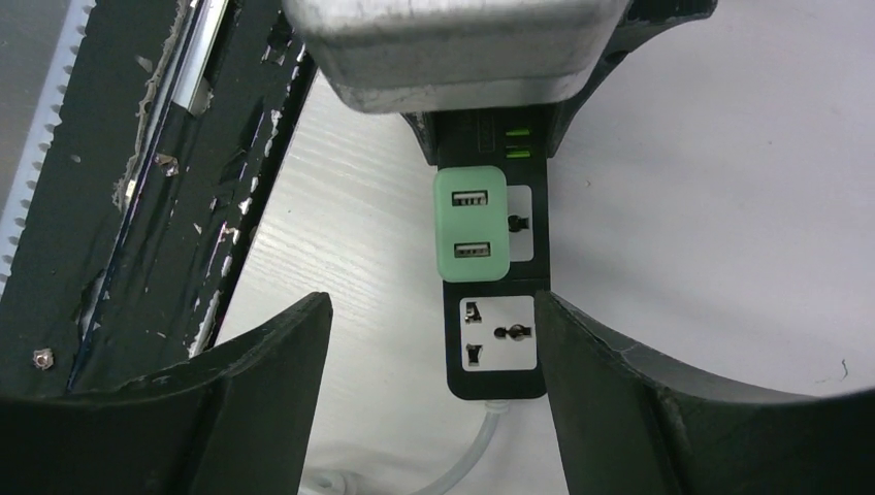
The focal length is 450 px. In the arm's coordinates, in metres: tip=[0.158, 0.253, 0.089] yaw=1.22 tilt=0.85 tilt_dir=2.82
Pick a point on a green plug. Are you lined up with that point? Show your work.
Green plug: pixel (471, 224)
Going straight down, the gripper lands at: (437, 275)
Offset right in the image: about 0.014 m
Offset up in the image: about 0.025 m
Image right, in the arm's axes = (cos(yaw), sin(yaw)) = (cos(1.22), sin(1.22)) = (0.344, 0.939)
Image up, in the arm's axes = (-sin(yaw), cos(yaw)) = (-0.939, 0.344)
Move = offset right * image right + offset up * image up = 0.014 * (0.344, 0.939) + 0.025 * (-0.939, 0.344) = (-0.019, 0.022) m
Target = tip + move = (0.158, 0.253) + (-0.019, 0.022) = (0.139, 0.275) m
Length of the move = sqrt((-0.019)^2 + 0.022^2) = 0.029 m
Lined up (within 0.02 m)? 0.029 >= 0.02, so no
